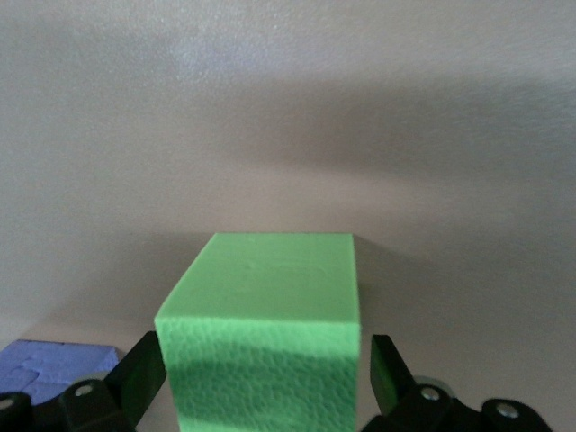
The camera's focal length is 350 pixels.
Question: Quick one: point (215,361) or point (325,257), which is farther out from the camera?
a: point (215,361) b: point (325,257)
Answer: b

Question: The green block at (266,334) vs the purple block at (54,369): is the first one farther from the camera?
a: Yes b: No
Answer: b

Question: Quick one: depth of point (229,405)?
a: 4 cm b: 11 cm c: 7 cm d: 2 cm
Answer: b

Question: How far from point (550,246) is the purple block at (54,369)?
a: 24 cm b: 12 cm
Answer: a

